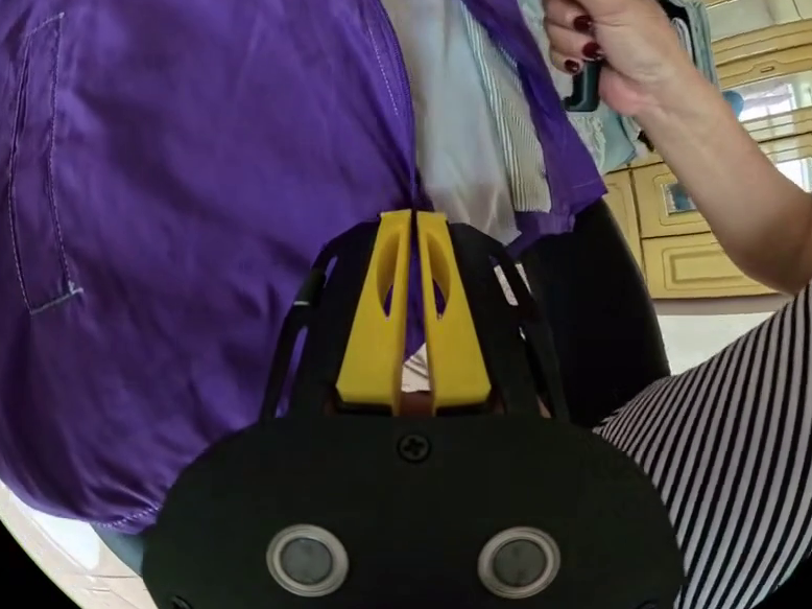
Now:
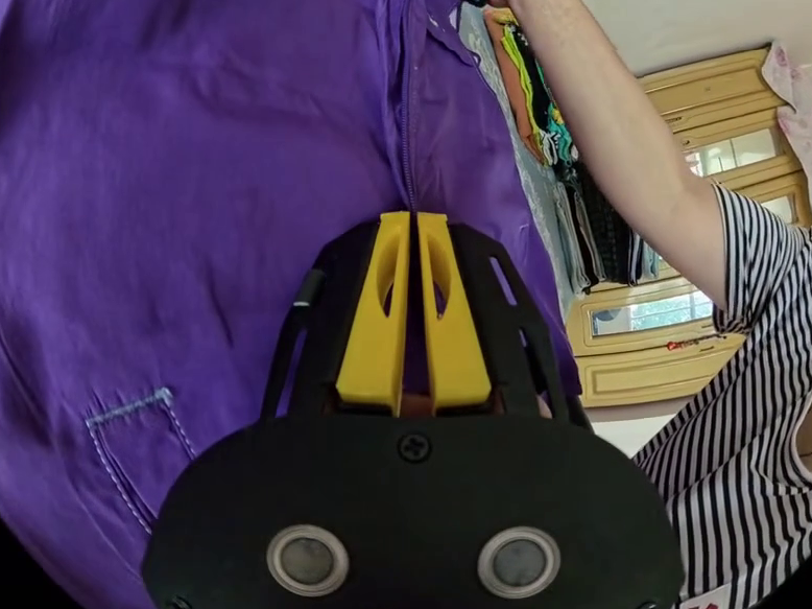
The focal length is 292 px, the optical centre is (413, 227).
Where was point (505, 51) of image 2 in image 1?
out of view
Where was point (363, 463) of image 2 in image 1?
on the gripper
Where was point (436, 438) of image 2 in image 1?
on the gripper
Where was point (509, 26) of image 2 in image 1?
out of view
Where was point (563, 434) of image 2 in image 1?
on the gripper
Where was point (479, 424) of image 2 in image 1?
on the gripper
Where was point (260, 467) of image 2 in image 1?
on the gripper
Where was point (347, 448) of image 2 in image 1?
on the gripper
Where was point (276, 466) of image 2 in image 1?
on the gripper
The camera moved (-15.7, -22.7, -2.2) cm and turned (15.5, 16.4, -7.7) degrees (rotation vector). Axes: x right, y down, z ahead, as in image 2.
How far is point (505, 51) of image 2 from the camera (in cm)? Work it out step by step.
Same point in image 1: out of view, so can't triangulate
Estimated depth ≈ 78.1 cm
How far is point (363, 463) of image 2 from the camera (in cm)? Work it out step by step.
Same point in image 1: it moves with the camera, so can't triangulate
Estimated depth ≈ 4.4 cm
